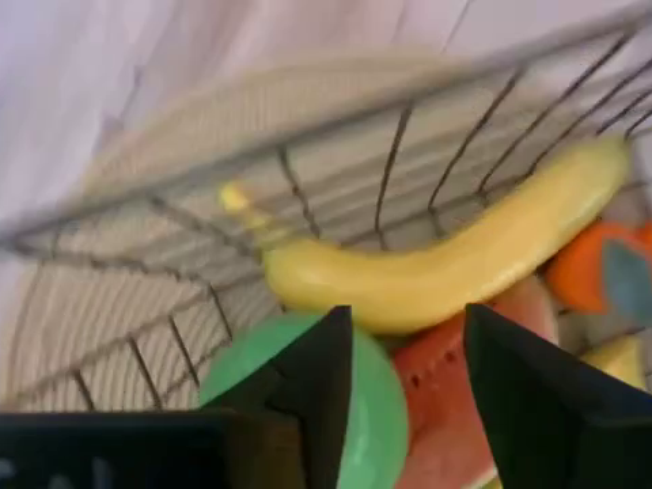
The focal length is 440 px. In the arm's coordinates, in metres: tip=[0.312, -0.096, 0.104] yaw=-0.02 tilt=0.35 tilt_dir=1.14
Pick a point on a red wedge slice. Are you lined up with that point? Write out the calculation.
Red wedge slice: at (438, 394)
Where the gripper would land: (365, 289)
Error right in the picture ≈ 0.030 m
Error up in the picture ≈ -0.044 m
Picture right, in the arm's axes = (cos(yaw), sin(yaw)) = (cos(-0.02), sin(-0.02)) = (1.000, -0.020)
Picture up, in the arm's axes = (-sin(yaw), cos(yaw)) = (0.020, 1.000)
Move = error right × picture right + error up × picture up = 0.030 × (1.000, -0.020) + (-0.044) × (0.020, 1.000) = (0.029, -0.045) m
Goal = tip + move = (0.312, -0.096) + (0.029, -0.045) = (0.341, -0.141) m
Length of the move = √(0.029² + (-0.045)²) = 0.054 m
Lined up (within 0.02 m)? 0.054 ≥ 0.02, so no
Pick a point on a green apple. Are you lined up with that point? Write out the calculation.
Green apple: at (370, 406)
Where the gripper would land: (365, 289)
Error right in the picture ≈ -0.003 m
Error up in the picture ≈ -0.038 m
Picture right, in the arm's axes = (cos(yaw), sin(yaw)) = (cos(-0.02), sin(-0.02)) = (1.000, -0.020)
Picture up, in the arm's axes = (-sin(yaw), cos(yaw)) = (0.020, 1.000)
Move = error right × picture right + error up × picture up = -0.003 × (1.000, -0.020) + (-0.038) × (0.020, 1.000) = (-0.004, -0.038) m
Goal = tip + move = (0.312, -0.096) + (-0.004, -0.038) = (0.308, -0.134) m
Length of the move = √((-0.004)² + (-0.038)²) = 0.038 m
Lined up (within 0.02 m)? 0.038 ≥ 0.02, so no
